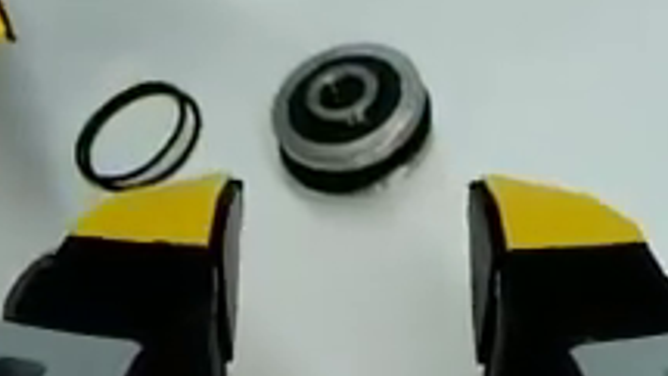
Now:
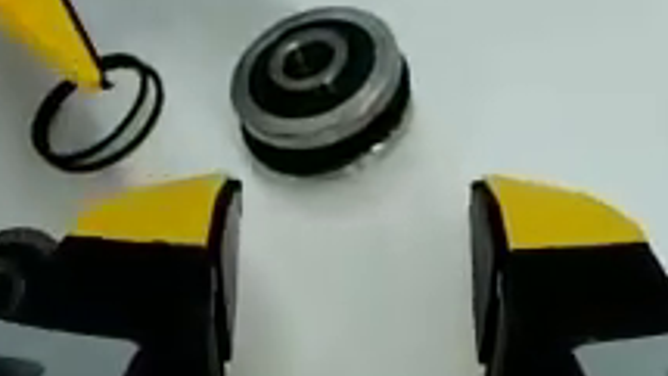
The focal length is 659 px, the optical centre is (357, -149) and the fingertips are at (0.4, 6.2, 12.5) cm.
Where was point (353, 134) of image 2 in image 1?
[382, 158]
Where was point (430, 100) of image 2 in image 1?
[444, 126]
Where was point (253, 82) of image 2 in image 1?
[292, 111]
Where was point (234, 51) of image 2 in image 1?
[273, 82]
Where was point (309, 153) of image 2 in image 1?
[341, 175]
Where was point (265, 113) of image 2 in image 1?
[303, 138]
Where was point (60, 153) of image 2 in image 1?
[104, 175]
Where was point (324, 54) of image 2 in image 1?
[357, 87]
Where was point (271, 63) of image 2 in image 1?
[308, 94]
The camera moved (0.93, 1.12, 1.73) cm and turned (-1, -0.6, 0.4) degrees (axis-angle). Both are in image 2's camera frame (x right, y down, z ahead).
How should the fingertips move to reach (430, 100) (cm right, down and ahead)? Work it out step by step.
Same point in image 1: (444, 126)
Lens distortion: too large to triangulate
Depth by eye ≈ 15.2 cm
Right of the camera ≈ 1.8 cm
Down from the camera ≈ 6.1 cm
From the fingertips = (right, down, depth) - fingertips = (1.8, 6.1, 15.2) - (0.4, 6.2, 12.5) = (1.4, -0.1, 2.7) cm
Between the fingers? no
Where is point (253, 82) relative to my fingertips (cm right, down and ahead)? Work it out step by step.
Same point in image 1: (292, 111)
Lens distortion: large, but it has little effect on this depth
With the camera's turn undone = (292, 111) rotated by (1, 0.6, -0.4) degrees = (301, 98)
Disparity in x = 301 - 253 = 48 px
Pixels from centre = 301 - 357 = -56 px
Depth = (focal length * move right - pixels from centre * move ahead) / disparity = (659 * 0.93 - (-56) * 1.73) / 48 = (612.87 - (-96.88)) / 48 = 709.75 / 48 = 14.8 cm
Right of the camera ≈ -2.5 cm
Down from the camera ≈ 5.5 cm
From the fingertips = (right, down, depth) - fingertips = (-2.5, 5.5, 14.8) - (0.4, 6.2, 12.5) = (-2.9, -0.7, 2.3) cm
Between the fingers? no
